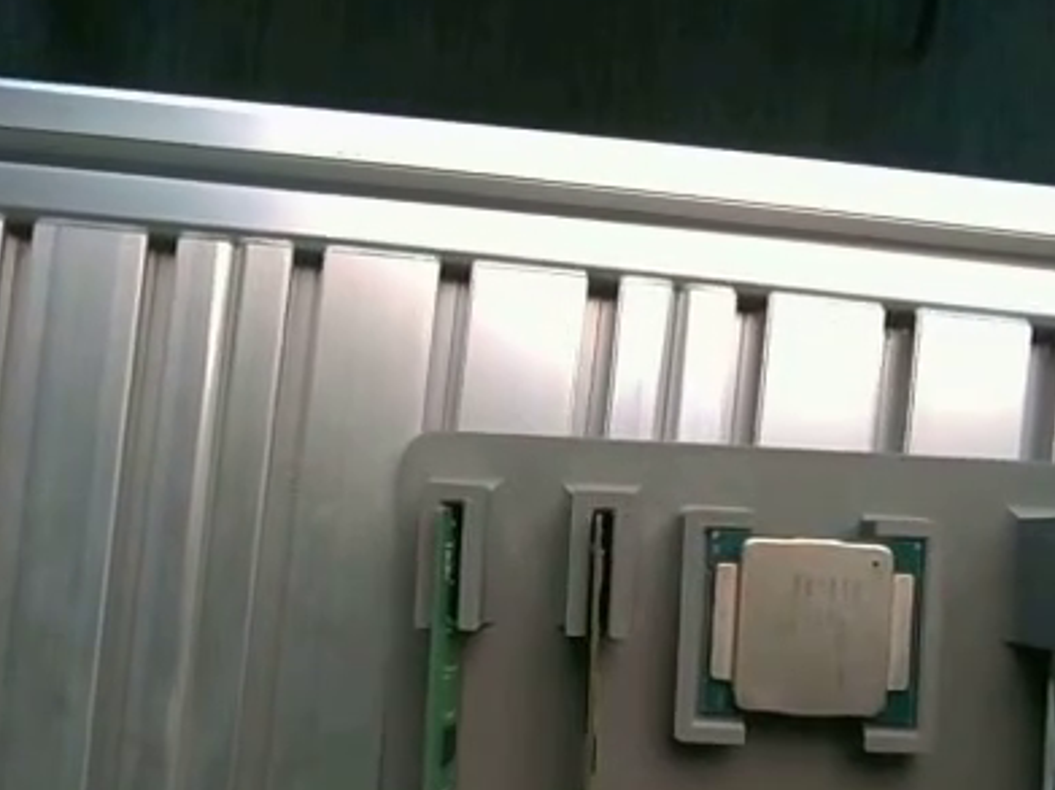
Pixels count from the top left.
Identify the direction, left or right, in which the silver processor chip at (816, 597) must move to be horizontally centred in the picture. Left.
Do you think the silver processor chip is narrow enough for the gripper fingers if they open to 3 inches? Yep.
